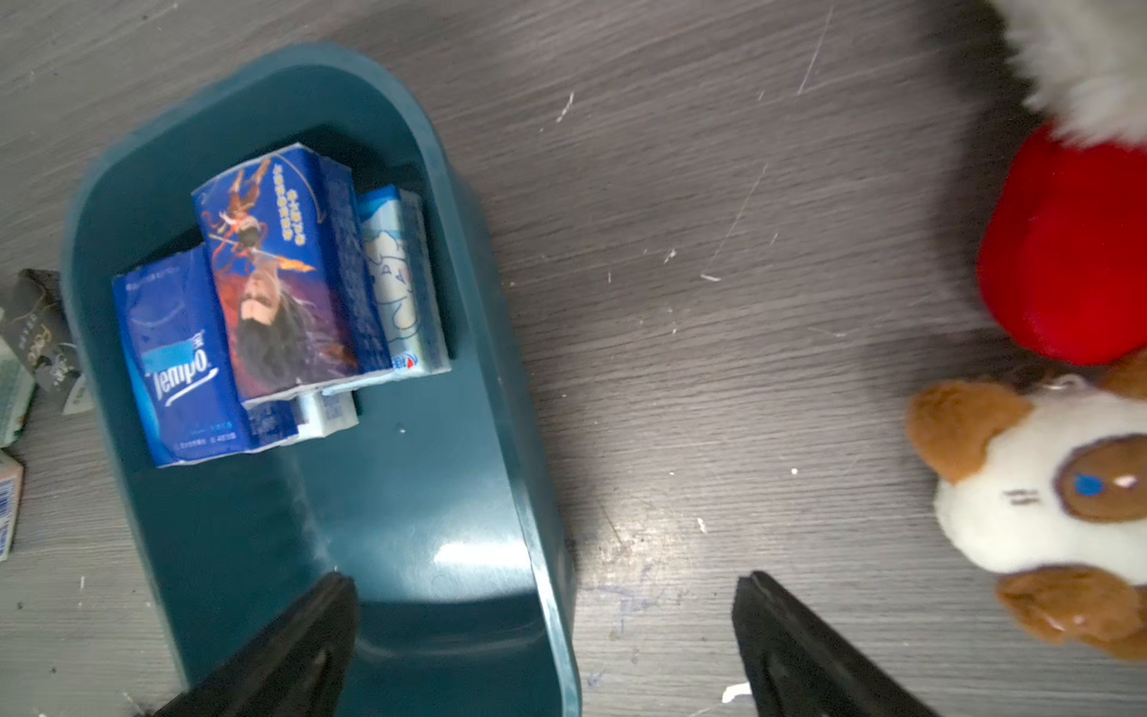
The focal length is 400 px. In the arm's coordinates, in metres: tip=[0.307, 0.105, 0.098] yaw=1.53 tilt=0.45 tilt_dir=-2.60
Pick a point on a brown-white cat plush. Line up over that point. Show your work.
Brown-white cat plush: at (1025, 536)
Where the gripper would land: (608, 463)
Error right in the image ≈ 0.131 m
Error up in the image ≈ -0.001 m
Image right, in the arm's axes = (cos(yaw), sin(yaw)) = (cos(1.53), sin(1.53)) = (0.041, 0.999)
Image up, in the arm's axes = (-sin(yaw), cos(yaw)) = (-0.999, 0.041)
Move = error right * image right + error up * image up = 0.131 * (0.041, 0.999) + (-0.001) * (-0.999, 0.041) = (0.006, 0.131) m
Goal = tip + move = (0.307, 0.105) + (0.006, 0.131) = (0.313, 0.236) m
Length of the move = sqrt(0.006^2 + 0.131^2) = 0.131 m
Lined up before moving (within 0.02 m)? 0.131 >= 0.02, so no
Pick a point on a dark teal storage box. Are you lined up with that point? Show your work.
Dark teal storage box: at (416, 503)
Where the gripper would land: (608, 463)
Error right in the image ≈ -0.096 m
Error up in the image ≈ -0.027 m
Image right, in the arm's axes = (cos(yaw), sin(yaw)) = (cos(1.53), sin(1.53)) = (0.041, 0.999)
Image up, in the arm's axes = (-sin(yaw), cos(yaw)) = (-0.999, 0.041)
Move = error right * image right + error up * image up = -0.096 * (0.041, 0.999) + (-0.027) * (-0.999, 0.041) = (0.023, -0.097) m
Goal = tip + move = (0.307, 0.105) + (0.023, -0.097) = (0.330, 0.008) m
Length of the move = sqrt(0.023^2 + (-0.097)^2) = 0.100 m
Lined up (within 0.02 m)? 0.100 >= 0.02, so no
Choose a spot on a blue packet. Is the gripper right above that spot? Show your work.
Blue packet: at (197, 422)
Where the gripper would land: (608, 463)
Error right in the image ≈ -0.148 m
Error up in the image ≈ 0.022 m
Image right, in the arm's axes = (cos(yaw), sin(yaw)) = (cos(1.53), sin(1.53)) = (0.041, 0.999)
Image up, in the arm's axes = (-sin(yaw), cos(yaw)) = (-0.999, 0.041)
Move = error right * image right + error up * image up = -0.148 * (0.041, 0.999) + 0.022 * (-0.999, 0.041) = (-0.028, -0.147) m
Goal = tip + move = (0.307, 0.105) + (-0.028, -0.147) = (0.279, -0.042) m
Length of the move = sqrt((-0.028)^2 + (-0.147)^2) = 0.150 m
Lined up (within 0.02 m)? 0.150 >= 0.02, so no
